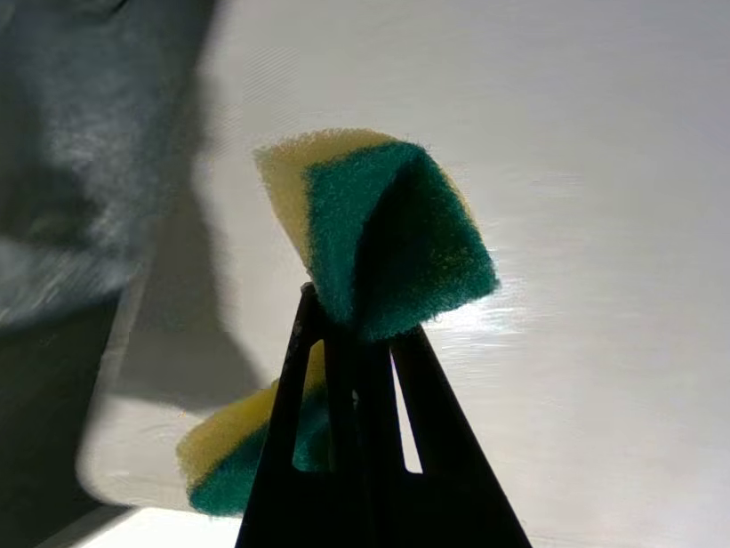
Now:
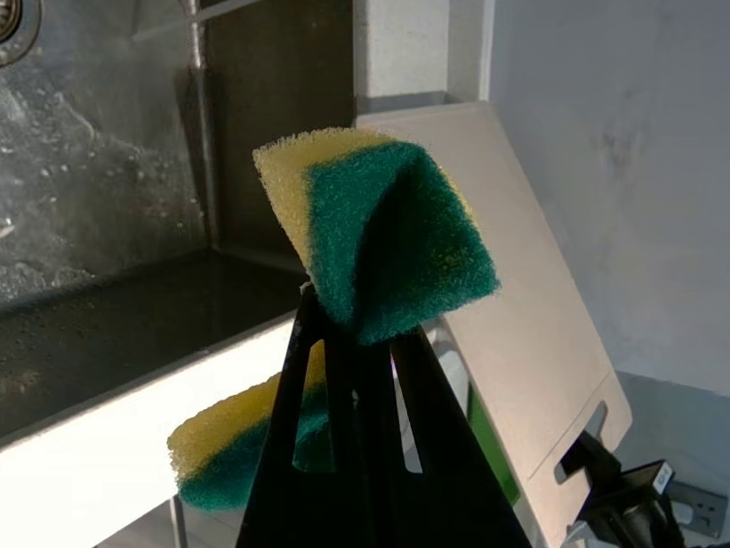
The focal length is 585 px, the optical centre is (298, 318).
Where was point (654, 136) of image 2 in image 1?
out of view
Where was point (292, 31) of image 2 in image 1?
out of view
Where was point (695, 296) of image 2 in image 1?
out of view
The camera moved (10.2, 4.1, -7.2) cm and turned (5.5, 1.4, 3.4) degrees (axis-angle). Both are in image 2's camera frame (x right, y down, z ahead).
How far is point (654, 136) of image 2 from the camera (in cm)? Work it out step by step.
In image 1: out of view, so can't triangulate
Depth ≈ 56.5 cm
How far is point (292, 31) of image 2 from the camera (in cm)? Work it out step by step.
In image 1: out of view, so can't triangulate
Depth ≈ 57.3 cm
